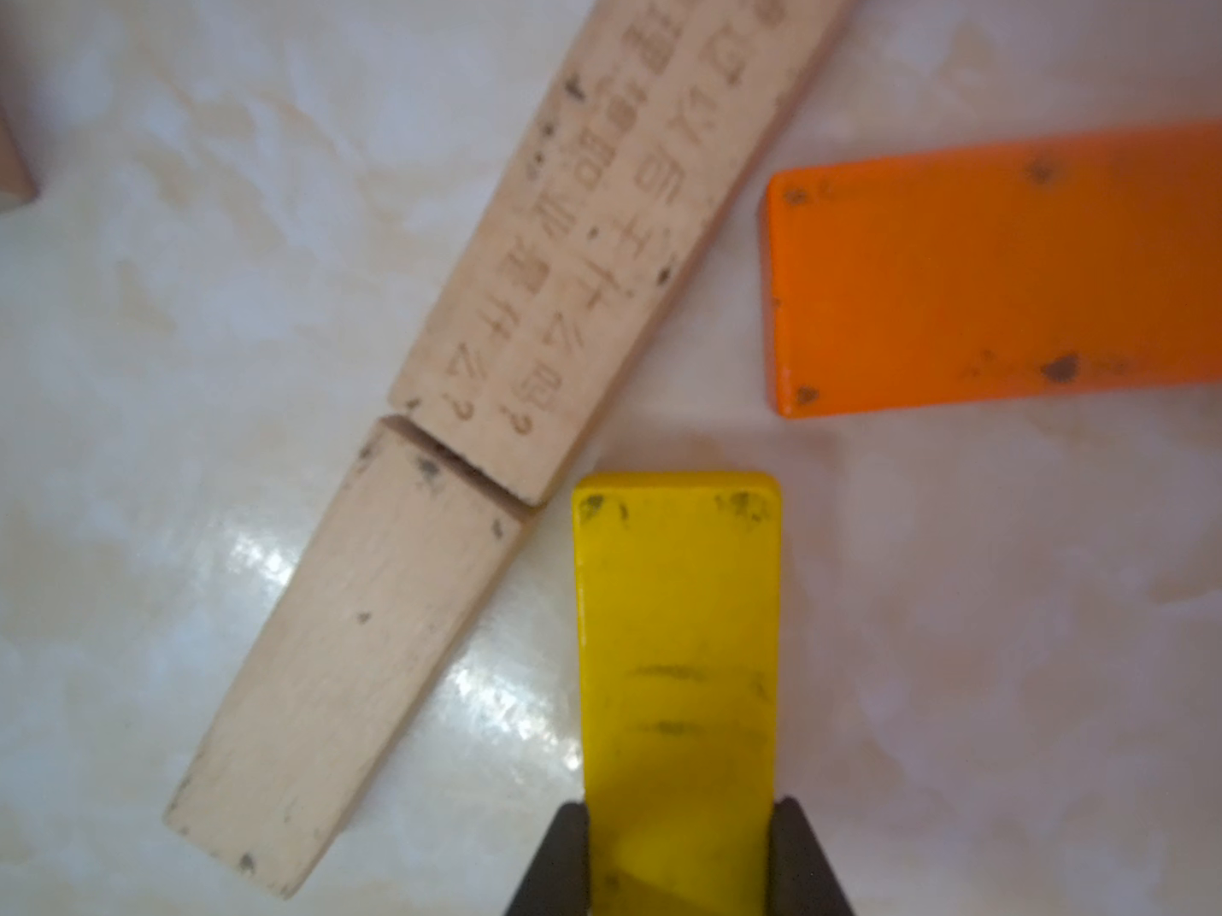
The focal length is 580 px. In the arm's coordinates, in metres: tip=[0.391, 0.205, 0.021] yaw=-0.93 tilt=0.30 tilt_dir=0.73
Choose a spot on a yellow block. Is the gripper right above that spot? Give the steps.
Yellow block: pixel (676, 615)
Going straight down, the gripper lands at: (666, 835)
Gap right in the image ≈ 0.001 m
Gap up in the image ≈ 0.039 m
Image right, in the arm's axes = (cos(yaw), sin(yaw)) = (cos(-0.93), sin(-0.93)) = (0.598, -0.802)
Image up, in the arm's axes = (-sin(yaw), cos(yaw)) = (0.802, 0.598)
Move = gap right * image right + gap up * image up = 0.001 * (0.598, -0.802) + 0.039 * (0.802, 0.598) = (0.032, 0.023) m
Goal = tip + move = (0.391, 0.205) + (0.032, 0.023) = (0.423, 0.228) m
Distance to move = sqrt(0.032^2 + 0.023^2) = 0.039 m
Lined up (within 0.02 m)? 0.039 >= 0.02, so no
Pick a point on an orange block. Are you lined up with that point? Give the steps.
Orange block: pixel (1129, 261)
Going straight down, the gripper lands at: (666, 835)
Gap right in the image ≈ 0.058 m
Gap up in the image ≈ 0.083 m
Image right, in the arm's axes = (cos(yaw), sin(yaw)) = (cos(-0.93), sin(-0.93)) = (0.598, -0.802)
Image up, in the arm's axes = (-sin(yaw), cos(yaw)) = (0.802, 0.598)
Move = gap right * image right + gap up * image up = 0.058 * (0.598, -0.802) + 0.083 * (0.802, 0.598) = (0.101, 0.003) m
Goal = tip + move = (0.391, 0.205) + (0.101, 0.003) = (0.492, 0.208) m
Distance to move = sqrt(0.101^2 + 0.003^2) = 0.101 m
Lined up (within 0.02 m)? 0.101 >= 0.02, so no
